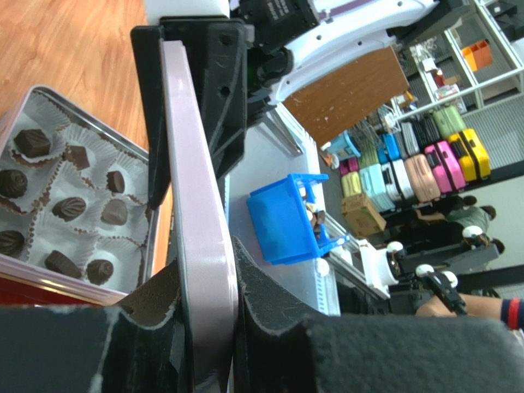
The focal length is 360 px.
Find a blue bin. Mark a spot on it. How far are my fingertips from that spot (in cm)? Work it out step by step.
Where the fingertips would meet: at (212, 245), depth ≈ 14.9 cm
Blue bin: at (290, 244), depth ≈ 64.2 cm
Forward = object depth − fingertip depth = 64.2 − 14.9 = 49.3 cm
Right of the fingertips ≈ 13.8 cm
Down from the fingertips ≈ 6.2 cm
Total distance = √(forward² + right² + down²) = √(49.3² + 13.8² + 6.2²) = 51.6 cm
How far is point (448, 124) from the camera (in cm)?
375.7
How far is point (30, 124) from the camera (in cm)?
36.6
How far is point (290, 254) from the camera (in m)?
0.64
